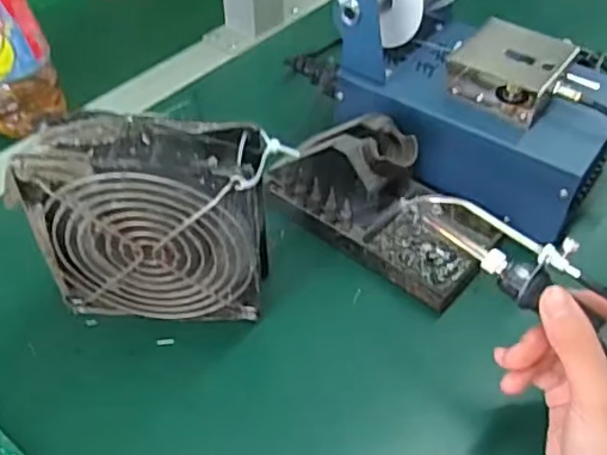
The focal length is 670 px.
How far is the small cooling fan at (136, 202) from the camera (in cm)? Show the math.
Edge pixels: (4, 201), (262, 201)
Physical span ≈ 14.5 cm
Apparent span = 262 − 4 = 258 px
Depth = focal length × physical span / apparent span = 670 × 14.5 / 258 = 37.7 cm
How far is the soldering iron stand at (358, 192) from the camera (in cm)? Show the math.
Edge pixels: (301, 142), (475, 276)
Physical span ≈ 14.3 cm
Apparent span = √((475 − 301)² + (276 − 142)²) = 220 px
Depth = focal length × physical span / apparent span = 670 × 14.3 / 220 = 43.5 cm
